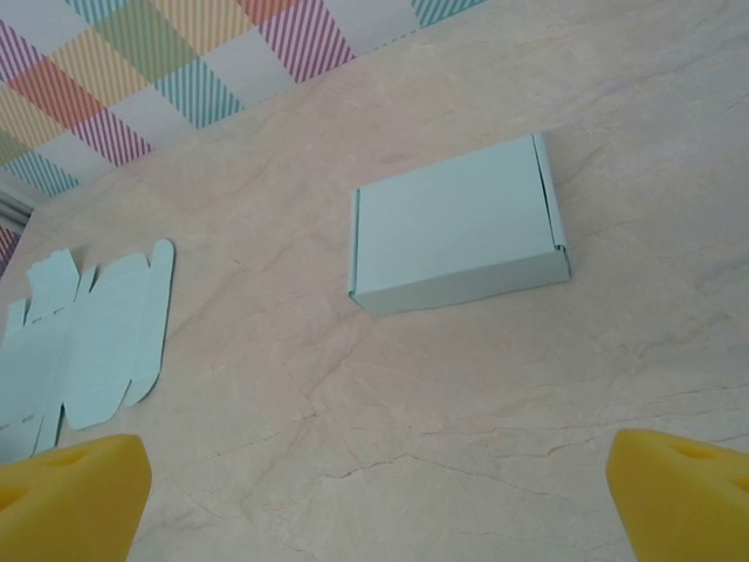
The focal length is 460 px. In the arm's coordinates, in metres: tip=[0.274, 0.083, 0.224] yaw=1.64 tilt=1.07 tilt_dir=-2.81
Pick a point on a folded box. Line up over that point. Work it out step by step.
Folded box: pixel (455, 228)
Going straight down, the gripper lands at: (539, 523)
Error right in the image ≈ -0.016 m
Error up in the image ≈ 0.183 m
Image right, in the arm's axes = (cos(yaw), sin(yaw)) = (cos(1.64), sin(1.64)) = (-0.069, 0.998)
Image up, in the arm's axes = (-sin(yaw), cos(yaw)) = (-0.998, -0.069)
Move = error right × image right + error up × image up = -0.016 × (-0.069, 0.998) + 0.183 × (-0.998, -0.069) = (-0.182, -0.029) m
Goal = tip + move = (0.274, 0.083) + (-0.182, -0.029) = (0.092, 0.054) m
Length of the move = √((-0.182)² + (-0.029)²) = 0.184 m
Lined up already (within 0.02 m)? 0.184 ≥ 0.02, so no
